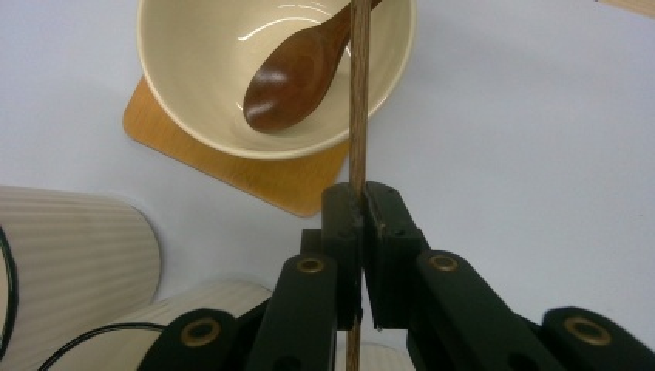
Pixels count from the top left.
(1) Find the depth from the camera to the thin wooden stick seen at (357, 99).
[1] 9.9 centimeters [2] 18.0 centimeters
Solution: 1
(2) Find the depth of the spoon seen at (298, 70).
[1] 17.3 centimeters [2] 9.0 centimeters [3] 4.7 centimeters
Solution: 1
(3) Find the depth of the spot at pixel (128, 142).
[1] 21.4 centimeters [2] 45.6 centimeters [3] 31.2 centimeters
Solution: 1
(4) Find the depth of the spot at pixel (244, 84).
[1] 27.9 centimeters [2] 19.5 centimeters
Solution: 2
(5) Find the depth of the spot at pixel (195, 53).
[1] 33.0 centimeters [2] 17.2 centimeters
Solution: 2
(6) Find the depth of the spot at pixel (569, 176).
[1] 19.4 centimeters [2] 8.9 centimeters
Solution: 1
